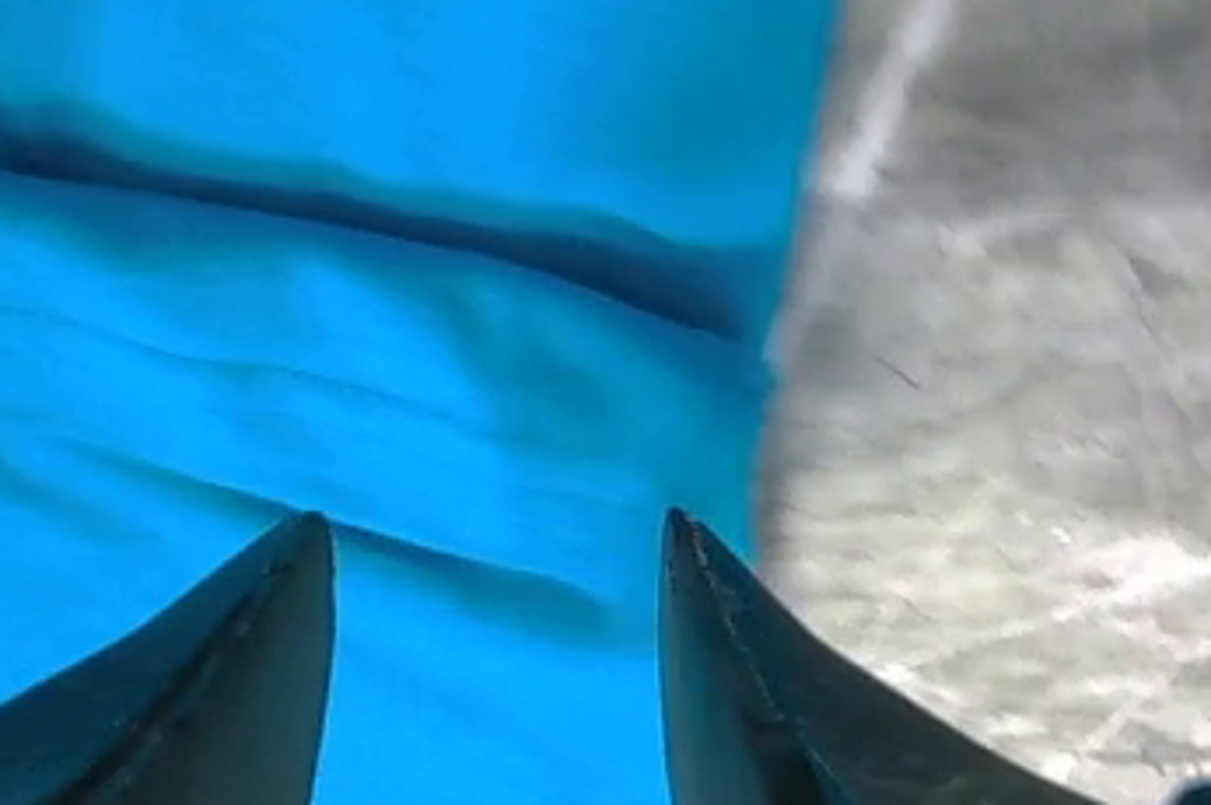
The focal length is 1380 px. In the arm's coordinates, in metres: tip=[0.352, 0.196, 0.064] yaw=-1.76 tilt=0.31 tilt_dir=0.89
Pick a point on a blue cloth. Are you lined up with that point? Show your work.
Blue cloth: at (78, 61)
Where the gripper would land: (576, 339)
Error right in the picture: about -0.065 m
Error up in the picture: about 0.028 m
Picture right, in the arm's axes = (cos(yaw), sin(yaw)) = (cos(-1.76), sin(-1.76)) = (-0.188, -0.982)
Picture up, in the arm's axes = (-sin(yaw), cos(yaw)) = (0.982, -0.188)
Move = error right * picture right + error up * picture up = -0.065 * (-0.188, -0.982) + 0.028 * (0.982, -0.188) = (0.040, 0.059) m
New position = tip + move = (0.352, 0.196) + (0.040, 0.059) = (0.392, 0.255) m
Distance to move = sqrt(0.040^2 + 0.059^2) = 0.071 m
Lined up (within 0.02 m)? 0.071 >= 0.02, so no
